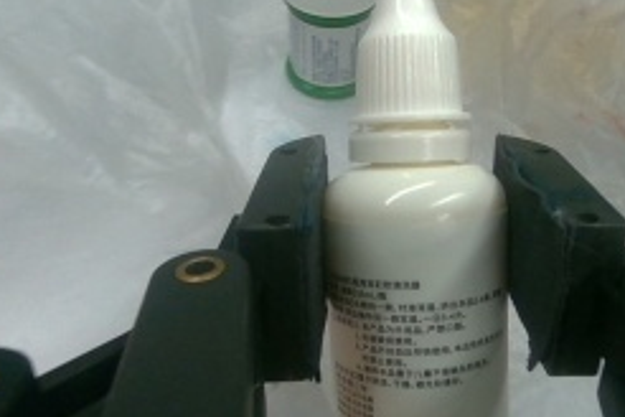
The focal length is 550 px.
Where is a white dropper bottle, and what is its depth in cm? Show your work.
Location: (417, 296)
Edge pixels: (326, 236), (504, 236)
Size in the image = 504 - 326 = 178 px
Real size ≈ 2.6 cm
Depth = focal length × real size / size in the image = 550 × 2.6 / 178 = 8.0 cm
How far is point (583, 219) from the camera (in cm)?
6.8
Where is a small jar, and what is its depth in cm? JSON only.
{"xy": [326, 13], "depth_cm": 20.6}
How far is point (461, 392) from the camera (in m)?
0.08
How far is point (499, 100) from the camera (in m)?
0.24
